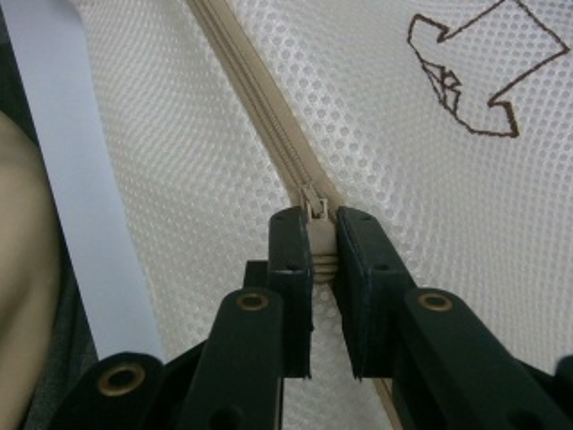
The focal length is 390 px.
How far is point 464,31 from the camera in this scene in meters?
0.170

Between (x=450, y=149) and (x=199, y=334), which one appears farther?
(x=450, y=149)

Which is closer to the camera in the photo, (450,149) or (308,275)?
(308,275)

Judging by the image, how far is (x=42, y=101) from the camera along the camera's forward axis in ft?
0.600

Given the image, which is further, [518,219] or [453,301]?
[518,219]

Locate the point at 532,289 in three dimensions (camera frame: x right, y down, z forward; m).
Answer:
(0.091, 0.027, 0.143)

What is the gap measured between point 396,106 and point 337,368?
0.096 m

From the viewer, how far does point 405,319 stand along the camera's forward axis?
67 mm

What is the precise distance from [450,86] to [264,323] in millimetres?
142

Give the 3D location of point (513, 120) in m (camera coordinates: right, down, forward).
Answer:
(0.092, -0.038, 0.158)

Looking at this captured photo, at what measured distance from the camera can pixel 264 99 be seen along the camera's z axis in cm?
12.3

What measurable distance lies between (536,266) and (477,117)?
2.47 inches

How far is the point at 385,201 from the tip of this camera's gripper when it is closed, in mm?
26

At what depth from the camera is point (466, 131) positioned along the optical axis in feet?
0.518

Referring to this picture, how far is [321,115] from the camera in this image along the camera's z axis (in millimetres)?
124

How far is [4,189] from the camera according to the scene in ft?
0.697

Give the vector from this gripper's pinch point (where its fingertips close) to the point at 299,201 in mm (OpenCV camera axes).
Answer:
(-5, -10, -13)

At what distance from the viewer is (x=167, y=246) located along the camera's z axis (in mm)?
135

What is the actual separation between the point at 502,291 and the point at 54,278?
0.218 meters

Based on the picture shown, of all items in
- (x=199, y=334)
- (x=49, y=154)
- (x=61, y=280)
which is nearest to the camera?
(x=199, y=334)

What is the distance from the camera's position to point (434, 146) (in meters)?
0.149

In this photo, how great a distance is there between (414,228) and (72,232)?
0.141 m

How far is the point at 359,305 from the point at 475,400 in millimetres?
30

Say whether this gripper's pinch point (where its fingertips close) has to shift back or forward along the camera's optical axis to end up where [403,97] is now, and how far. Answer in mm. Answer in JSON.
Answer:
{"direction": "forward", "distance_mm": 36}

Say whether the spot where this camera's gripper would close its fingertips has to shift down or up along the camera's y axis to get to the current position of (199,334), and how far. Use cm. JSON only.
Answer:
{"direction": "down", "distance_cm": 2.7}

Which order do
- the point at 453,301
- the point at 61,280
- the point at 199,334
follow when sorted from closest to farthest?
the point at 453,301 < the point at 199,334 < the point at 61,280

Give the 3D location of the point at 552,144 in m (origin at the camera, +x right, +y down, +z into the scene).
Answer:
(0.105, -0.028, 0.153)
